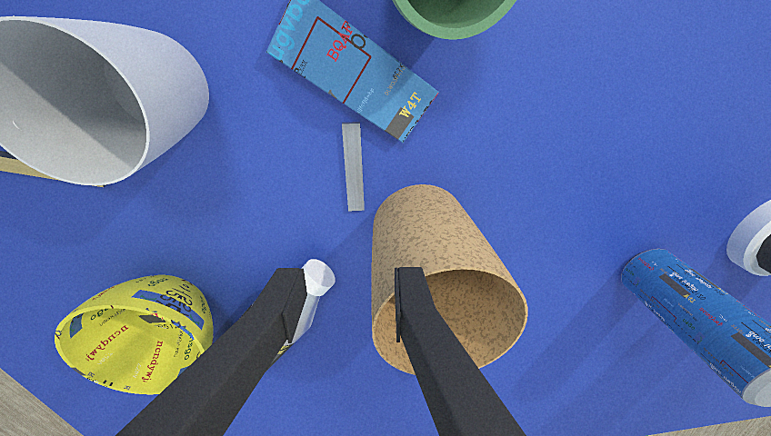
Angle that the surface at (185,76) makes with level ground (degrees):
86
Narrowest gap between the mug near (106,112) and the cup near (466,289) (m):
0.139
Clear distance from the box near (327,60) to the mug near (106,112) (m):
0.047
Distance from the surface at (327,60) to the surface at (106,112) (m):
0.149
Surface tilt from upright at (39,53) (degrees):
2
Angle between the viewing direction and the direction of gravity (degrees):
31
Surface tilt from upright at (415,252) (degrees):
2
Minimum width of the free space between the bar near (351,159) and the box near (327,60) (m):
0.007
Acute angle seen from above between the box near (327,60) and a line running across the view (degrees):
34
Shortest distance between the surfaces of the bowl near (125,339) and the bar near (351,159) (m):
0.154
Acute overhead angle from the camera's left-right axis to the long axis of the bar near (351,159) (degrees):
89
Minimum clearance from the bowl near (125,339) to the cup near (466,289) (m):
0.152
